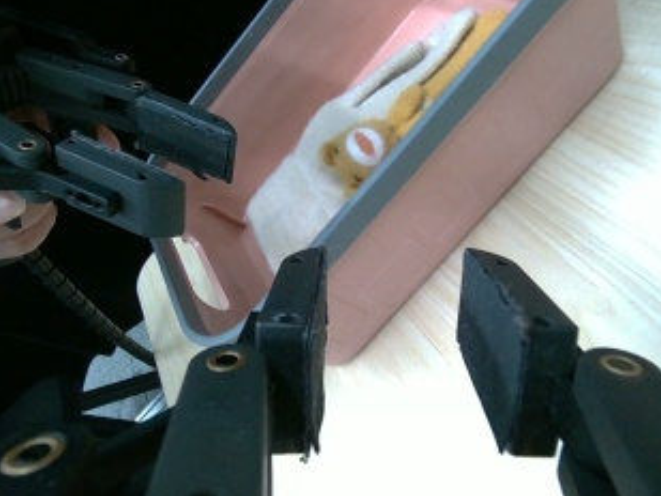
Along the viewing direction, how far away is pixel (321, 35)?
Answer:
approximately 33.3 cm
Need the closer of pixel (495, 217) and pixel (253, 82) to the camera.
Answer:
pixel (495, 217)
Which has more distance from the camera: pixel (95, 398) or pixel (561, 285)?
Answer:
pixel (95, 398)
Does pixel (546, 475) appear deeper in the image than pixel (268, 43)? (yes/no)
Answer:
no
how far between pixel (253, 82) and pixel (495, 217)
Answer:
approximately 19.4 cm
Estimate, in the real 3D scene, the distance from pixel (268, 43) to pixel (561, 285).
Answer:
approximately 24.4 cm
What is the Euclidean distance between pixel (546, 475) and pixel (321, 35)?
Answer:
approximately 30.2 cm
